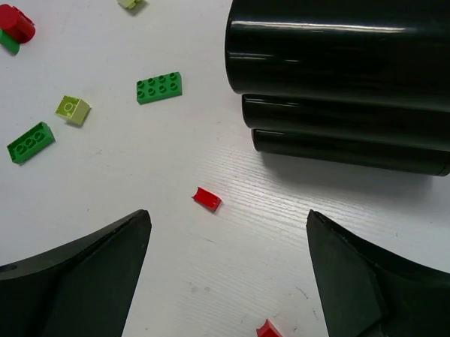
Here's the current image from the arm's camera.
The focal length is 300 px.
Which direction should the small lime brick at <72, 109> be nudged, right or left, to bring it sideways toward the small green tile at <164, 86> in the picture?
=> right
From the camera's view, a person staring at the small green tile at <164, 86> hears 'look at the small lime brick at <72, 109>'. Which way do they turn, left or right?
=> left
